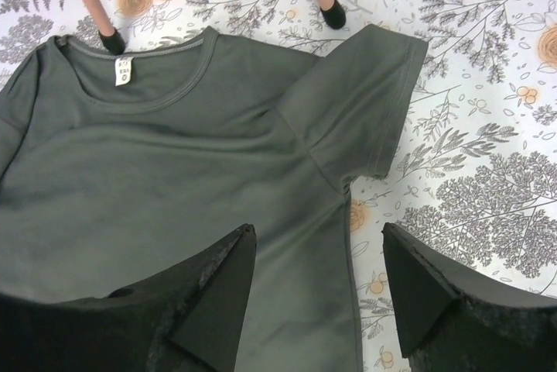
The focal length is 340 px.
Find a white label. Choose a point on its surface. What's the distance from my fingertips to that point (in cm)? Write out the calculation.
Where the fingertips would meet: at (318, 231), depth ≈ 14.9 cm
White label: at (122, 63), depth ≈ 34.8 cm
Ahead = object depth - fingertip depth = 34.8 - 14.9 = 19.9 cm
Right of the fingertips ≈ -20.7 cm
Down from the fingertips ≈ -15.0 cm
Total distance = sqrt(ahead^2 + right^2 + down^2) = sqrt(19.9^2 + (-20.7)^2 + (-15.0)^2) = 32.4 cm
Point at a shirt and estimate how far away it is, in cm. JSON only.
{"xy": [243, 127], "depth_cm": 32.6}
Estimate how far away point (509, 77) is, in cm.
29.5
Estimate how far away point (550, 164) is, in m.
0.28
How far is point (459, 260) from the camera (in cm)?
28.7
